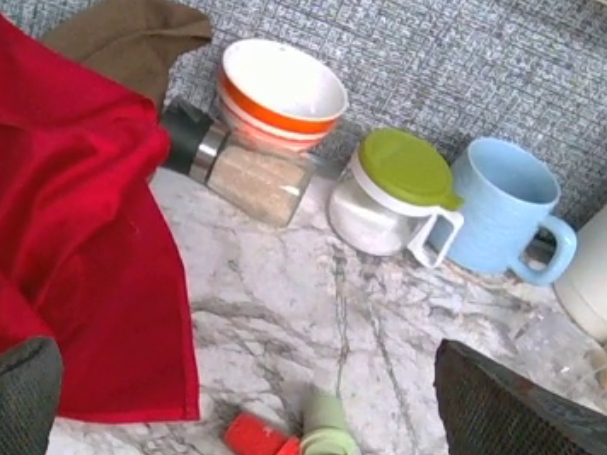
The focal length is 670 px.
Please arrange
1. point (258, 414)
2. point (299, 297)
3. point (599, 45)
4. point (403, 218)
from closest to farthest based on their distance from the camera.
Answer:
1. point (258, 414)
2. point (299, 297)
3. point (403, 218)
4. point (599, 45)

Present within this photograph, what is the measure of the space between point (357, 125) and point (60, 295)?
1.226 ft

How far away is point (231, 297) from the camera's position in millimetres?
505

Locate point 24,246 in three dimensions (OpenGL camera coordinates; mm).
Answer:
(-175, -12, -406)

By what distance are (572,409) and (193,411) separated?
35.7 centimetres

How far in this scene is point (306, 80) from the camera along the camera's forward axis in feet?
2.03

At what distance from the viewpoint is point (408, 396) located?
50.6 centimetres

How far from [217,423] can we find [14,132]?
23.0cm

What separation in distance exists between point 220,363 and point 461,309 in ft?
0.77

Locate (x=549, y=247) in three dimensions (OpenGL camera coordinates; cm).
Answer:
(23.9, -2.1, -66.8)

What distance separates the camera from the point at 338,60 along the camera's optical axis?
643mm

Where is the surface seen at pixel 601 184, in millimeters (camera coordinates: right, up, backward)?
(302, 42, -708)

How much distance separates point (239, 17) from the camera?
62.2cm

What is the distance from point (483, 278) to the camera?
63.0 cm

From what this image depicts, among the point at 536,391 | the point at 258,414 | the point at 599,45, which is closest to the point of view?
the point at 536,391

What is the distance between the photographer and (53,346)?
0.14 m

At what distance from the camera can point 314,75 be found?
2.047 feet

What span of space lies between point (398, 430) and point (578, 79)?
368 mm

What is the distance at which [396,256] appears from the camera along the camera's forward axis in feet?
1.99

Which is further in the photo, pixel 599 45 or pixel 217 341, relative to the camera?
pixel 599 45

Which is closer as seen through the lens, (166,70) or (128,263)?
(128,263)

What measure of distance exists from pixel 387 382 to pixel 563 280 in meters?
0.24

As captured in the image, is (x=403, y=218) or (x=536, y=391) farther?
(x=403, y=218)
